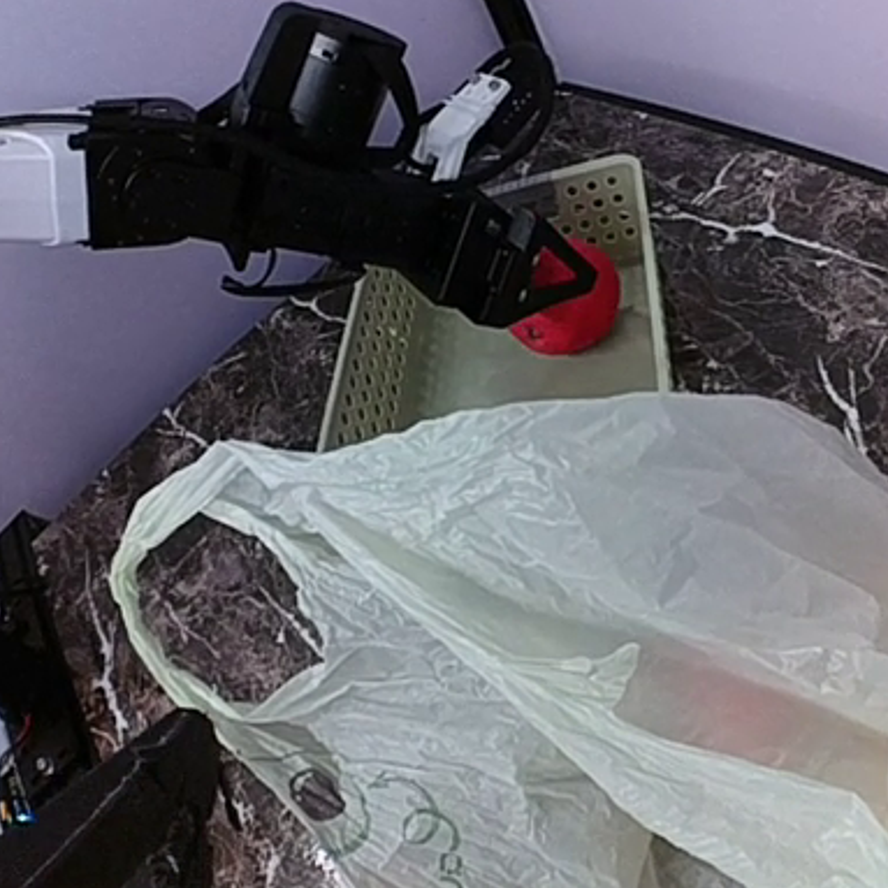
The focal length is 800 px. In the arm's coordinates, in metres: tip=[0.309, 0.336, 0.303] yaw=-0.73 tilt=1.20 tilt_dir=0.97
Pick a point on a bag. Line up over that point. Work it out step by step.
Bag: pixel (615, 620)
Where the gripper would land: (718, 869)
Offset right in the image ≈ -0.018 m
Offset up in the image ≈ 0.068 m
Image right, in the arm's axes = (cos(yaw), sin(yaw)) = (cos(-0.73), sin(-0.73)) = (0.745, -0.667)
Image up, in the arm's axes = (-sin(yaw), cos(yaw)) = (0.667, 0.745)
Move = offset right × image right + offset up × image up = -0.018 × (0.745, -0.667) + 0.068 × (0.667, 0.745) = (0.032, 0.063) m
Goal = tip + move = (0.309, 0.336) + (0.032, 0.063) = (0.341, 0.399) m
Distance to move = √(0.032² + 0.063²) = 0.071 m
Lined up to begin with (within 0.02 m)? 0.071 ≥ 0.02, so no
